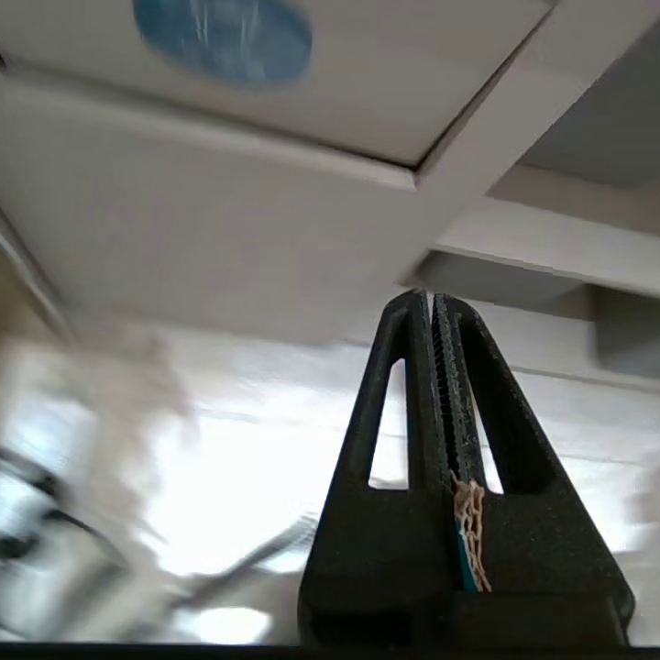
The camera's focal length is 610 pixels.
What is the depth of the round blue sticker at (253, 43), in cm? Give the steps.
Actual span ≈ 9.9 cm
Opposite edges: (148, 43), (311, 43)
Apparent span = 311 - 148 = 163 px
Depth = focal length · actual span / apparent span = 610 · 9.9 / 163 = 37.0 cm
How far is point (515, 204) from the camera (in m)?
0.653
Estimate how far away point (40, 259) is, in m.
0.721
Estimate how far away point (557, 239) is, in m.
0.661
